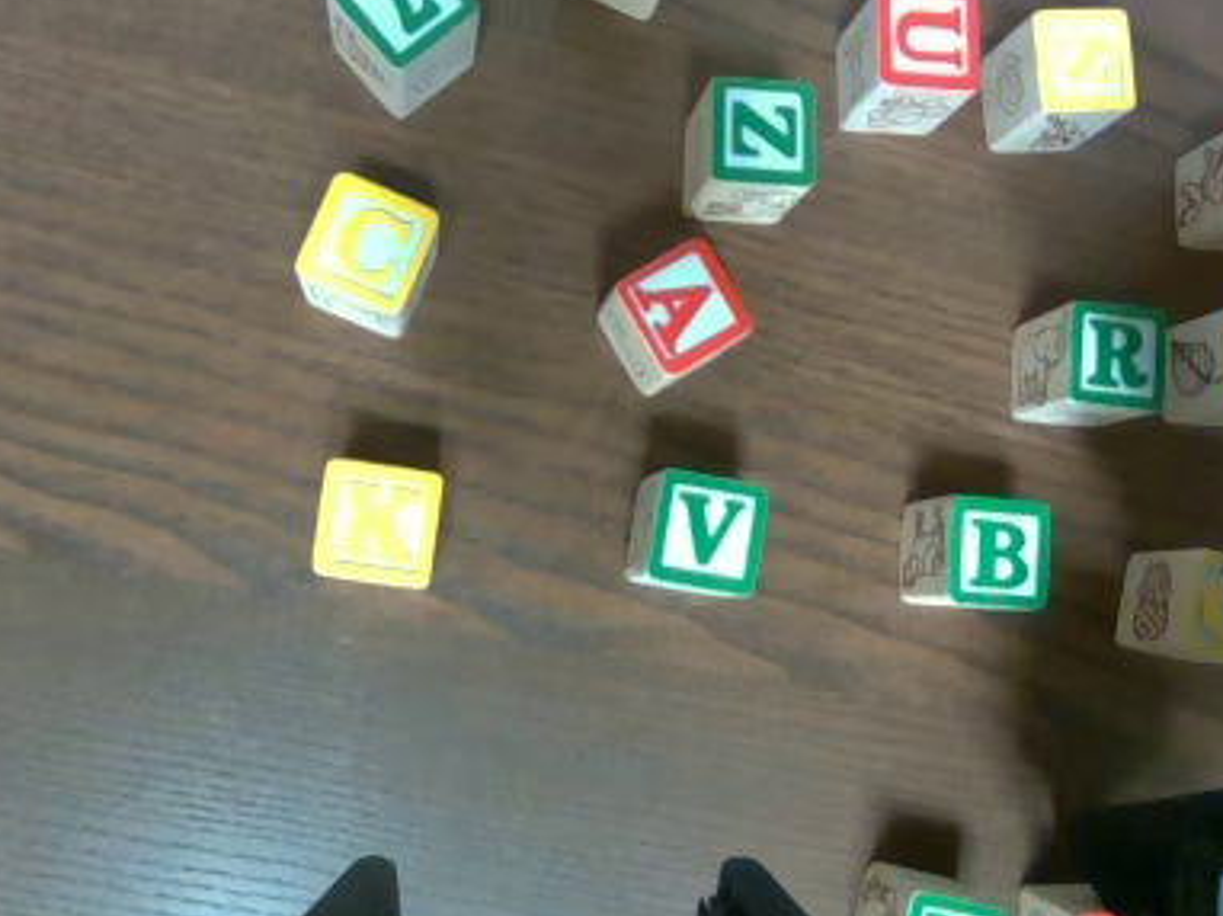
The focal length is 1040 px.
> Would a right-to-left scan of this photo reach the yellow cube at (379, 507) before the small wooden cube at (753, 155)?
No
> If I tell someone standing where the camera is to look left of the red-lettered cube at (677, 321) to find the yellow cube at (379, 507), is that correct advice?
Yes
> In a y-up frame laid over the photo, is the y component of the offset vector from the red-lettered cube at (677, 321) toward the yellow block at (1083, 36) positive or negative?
Positive
